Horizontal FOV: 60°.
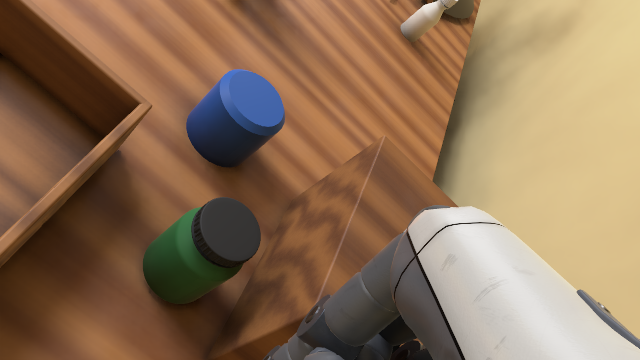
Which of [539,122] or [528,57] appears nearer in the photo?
[539,122]

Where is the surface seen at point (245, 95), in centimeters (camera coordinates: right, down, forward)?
(-6.8, -7.7, 50.4)

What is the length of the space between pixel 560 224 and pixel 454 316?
26.55 inches

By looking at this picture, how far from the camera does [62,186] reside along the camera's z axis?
355 millimetres

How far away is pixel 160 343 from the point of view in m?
0.423

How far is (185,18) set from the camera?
0.603 m

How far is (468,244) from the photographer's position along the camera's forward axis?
0.118 m

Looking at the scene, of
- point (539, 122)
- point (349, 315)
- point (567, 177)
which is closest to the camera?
point (349, 315)

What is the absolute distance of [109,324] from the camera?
1.330 feet

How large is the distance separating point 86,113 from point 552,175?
0.635 meters

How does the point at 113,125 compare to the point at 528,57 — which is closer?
the point at 113,125

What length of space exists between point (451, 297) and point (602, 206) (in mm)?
653

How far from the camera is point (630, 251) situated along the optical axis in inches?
23.43

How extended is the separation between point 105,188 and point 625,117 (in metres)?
0.680

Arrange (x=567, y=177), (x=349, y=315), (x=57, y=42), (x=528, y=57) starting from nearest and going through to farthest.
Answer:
(x=349, y=315) < (x=57, y=42) < (x=567, y=177) < (x=528, y=57)

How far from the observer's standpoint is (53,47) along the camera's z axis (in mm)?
417

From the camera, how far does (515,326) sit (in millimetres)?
92

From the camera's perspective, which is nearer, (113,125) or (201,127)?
(113,125)

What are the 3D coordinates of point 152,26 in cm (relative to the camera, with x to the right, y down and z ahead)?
(-17.1, -15.7, 56.7)

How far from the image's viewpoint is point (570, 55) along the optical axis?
1024mm

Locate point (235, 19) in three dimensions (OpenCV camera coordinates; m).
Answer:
(-0.100, -0.190, 0.657)

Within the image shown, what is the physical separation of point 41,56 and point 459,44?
0.804 meters

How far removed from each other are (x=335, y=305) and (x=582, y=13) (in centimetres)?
115.0
